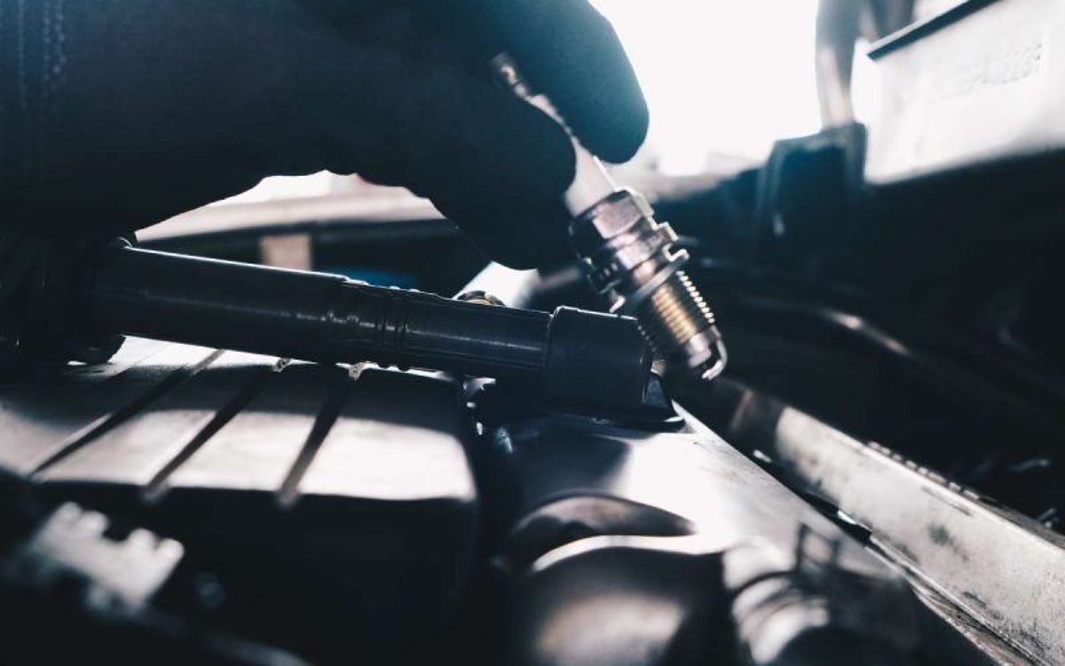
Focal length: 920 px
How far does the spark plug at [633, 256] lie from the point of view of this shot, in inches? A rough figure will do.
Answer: Roughly 8 in.
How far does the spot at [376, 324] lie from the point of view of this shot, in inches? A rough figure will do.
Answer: Roughly 7 in.
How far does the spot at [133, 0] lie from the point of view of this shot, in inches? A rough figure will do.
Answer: Roughly 7 in.
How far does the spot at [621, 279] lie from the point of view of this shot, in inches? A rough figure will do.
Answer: Roughly 8 in.
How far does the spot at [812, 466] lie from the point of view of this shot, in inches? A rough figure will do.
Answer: Roughly 9 in.
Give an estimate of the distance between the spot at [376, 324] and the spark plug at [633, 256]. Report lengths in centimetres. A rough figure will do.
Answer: Roughly 6 cm.
